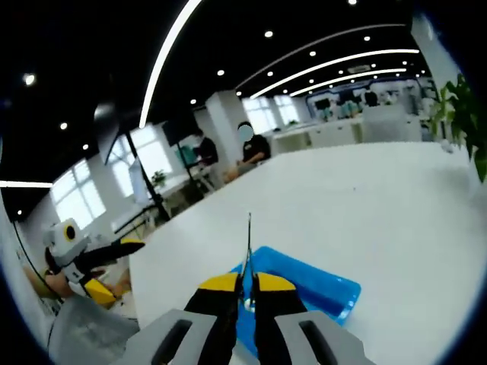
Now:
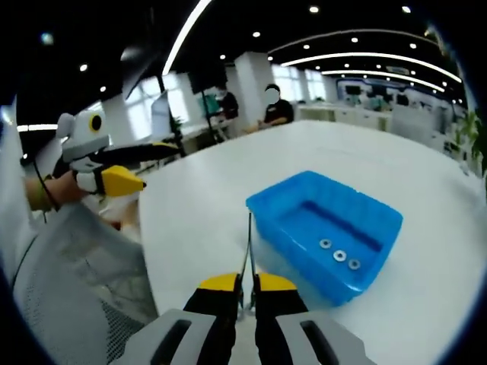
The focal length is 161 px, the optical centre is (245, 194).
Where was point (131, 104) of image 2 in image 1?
[114, 161]
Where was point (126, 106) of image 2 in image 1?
[110, 164]
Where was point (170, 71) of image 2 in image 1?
[147, 123]
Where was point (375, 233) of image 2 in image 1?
[337, 300]
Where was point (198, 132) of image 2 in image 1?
[181, 185]
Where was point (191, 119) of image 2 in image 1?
[173, 169]
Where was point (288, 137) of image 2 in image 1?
[261, 183]
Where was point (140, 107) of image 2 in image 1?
[123, 163]
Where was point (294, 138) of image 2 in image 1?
[266, 184]
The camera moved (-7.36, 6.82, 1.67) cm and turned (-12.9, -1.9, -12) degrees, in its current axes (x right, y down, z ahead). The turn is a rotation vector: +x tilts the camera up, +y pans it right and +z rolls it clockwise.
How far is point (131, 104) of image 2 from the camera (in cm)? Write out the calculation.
In image 1: (114, 161)
Lens distortion: too large to triangulate
Depth by eye ≈ 253.9 cm
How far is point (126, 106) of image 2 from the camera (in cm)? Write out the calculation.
In image 1: (110, 164)
Lens distortion: too large to triangulate
Depth by eye ≈ 249.9 cm
